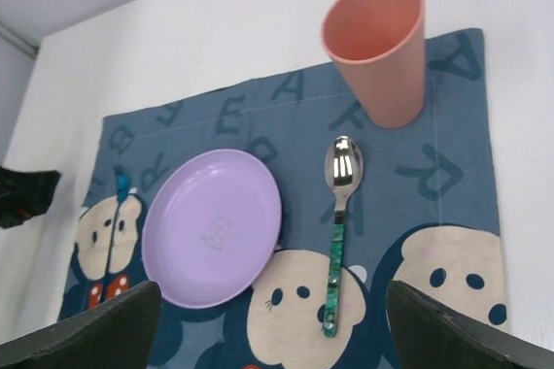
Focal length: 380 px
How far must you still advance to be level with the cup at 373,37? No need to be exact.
0.30 m.

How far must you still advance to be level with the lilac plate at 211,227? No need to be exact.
0.24 m.

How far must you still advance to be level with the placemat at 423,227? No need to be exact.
0.16 m.

